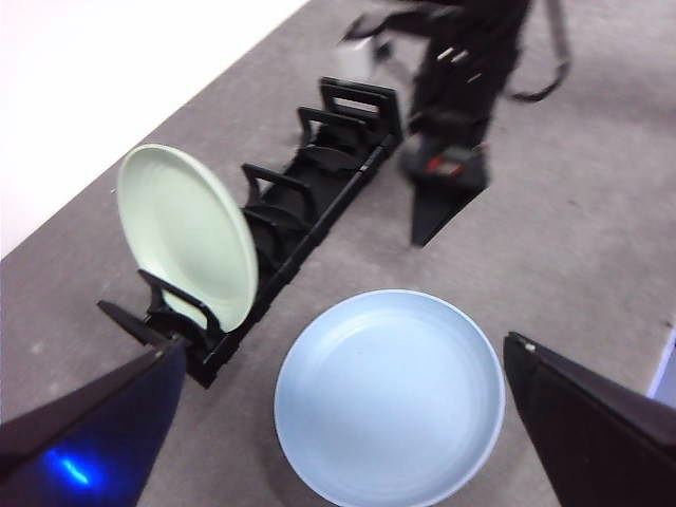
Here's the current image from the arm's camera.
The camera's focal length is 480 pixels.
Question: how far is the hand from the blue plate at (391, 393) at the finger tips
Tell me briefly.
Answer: 325 millimetres away.

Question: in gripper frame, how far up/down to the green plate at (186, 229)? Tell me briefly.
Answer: Go 78 millimetres down.

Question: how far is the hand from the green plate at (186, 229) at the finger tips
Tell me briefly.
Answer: 402 millimetres away.

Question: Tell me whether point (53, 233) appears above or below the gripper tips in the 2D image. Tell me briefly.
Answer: In the 2D image, point (53, 233) is above the gripper tips.

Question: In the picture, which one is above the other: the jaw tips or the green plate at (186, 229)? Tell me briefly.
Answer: The green plate at (186, 229) appears above the jaw tips in the picture.

